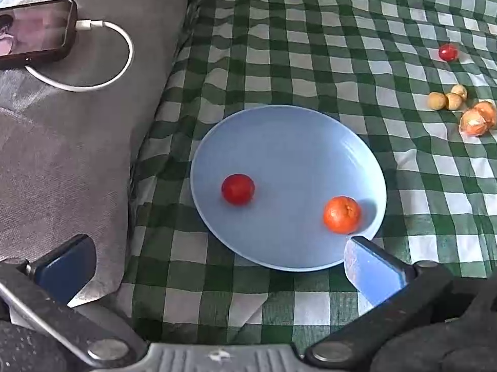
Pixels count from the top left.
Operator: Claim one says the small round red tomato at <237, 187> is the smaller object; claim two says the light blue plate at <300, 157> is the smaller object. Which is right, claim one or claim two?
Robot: claim one
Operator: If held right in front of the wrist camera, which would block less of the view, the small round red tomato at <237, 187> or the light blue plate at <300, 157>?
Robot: the small round red tomato
